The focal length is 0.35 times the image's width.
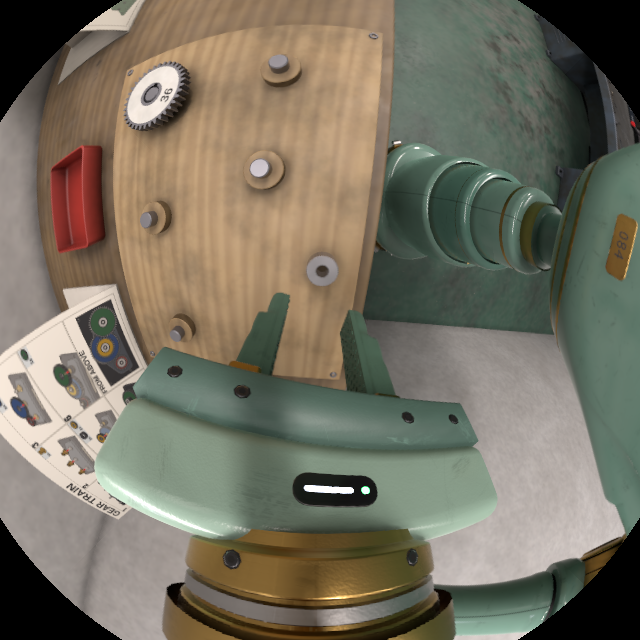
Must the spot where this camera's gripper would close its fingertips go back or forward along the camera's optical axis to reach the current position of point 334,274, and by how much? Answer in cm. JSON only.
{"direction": "forward", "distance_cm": 4.1}

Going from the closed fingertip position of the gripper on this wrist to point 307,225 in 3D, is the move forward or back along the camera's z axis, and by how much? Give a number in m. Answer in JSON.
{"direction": "forward", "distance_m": 0.034}

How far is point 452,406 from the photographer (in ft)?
0.23

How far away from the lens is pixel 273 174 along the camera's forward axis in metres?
0.15

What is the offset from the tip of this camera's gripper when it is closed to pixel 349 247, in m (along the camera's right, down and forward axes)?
(0.029, -0.062, 0.044)

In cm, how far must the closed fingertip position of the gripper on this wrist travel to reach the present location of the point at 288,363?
13.3

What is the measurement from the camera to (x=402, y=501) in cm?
3.8

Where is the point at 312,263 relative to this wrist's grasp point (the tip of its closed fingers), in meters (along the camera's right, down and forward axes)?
(-0.004, -0.044, 0.036)

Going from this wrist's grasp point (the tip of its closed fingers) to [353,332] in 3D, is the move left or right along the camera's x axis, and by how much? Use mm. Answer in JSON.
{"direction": "right", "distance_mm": 21}

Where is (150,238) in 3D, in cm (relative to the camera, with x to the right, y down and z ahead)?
(-18.1, -8.7, 18.4)

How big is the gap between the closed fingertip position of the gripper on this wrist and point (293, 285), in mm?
74

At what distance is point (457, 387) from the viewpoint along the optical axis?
0.82 meters

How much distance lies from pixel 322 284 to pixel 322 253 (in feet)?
0.09

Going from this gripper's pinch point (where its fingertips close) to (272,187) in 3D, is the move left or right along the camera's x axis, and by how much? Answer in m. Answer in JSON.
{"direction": "left", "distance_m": 0.037}

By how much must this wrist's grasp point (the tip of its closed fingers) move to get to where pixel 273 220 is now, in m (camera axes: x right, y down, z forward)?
(-0.038, -0.084, 0.031)

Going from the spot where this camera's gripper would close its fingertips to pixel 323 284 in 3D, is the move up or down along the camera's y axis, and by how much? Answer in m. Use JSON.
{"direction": "up", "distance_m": 0.028}

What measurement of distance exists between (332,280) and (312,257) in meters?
0.03

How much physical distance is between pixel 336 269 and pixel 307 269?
0.082 feet

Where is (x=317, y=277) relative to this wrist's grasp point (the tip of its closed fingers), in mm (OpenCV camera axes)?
(0, -33, 42)

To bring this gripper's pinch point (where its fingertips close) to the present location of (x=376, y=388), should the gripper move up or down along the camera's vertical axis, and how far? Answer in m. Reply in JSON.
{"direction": "down", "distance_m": 0.032}
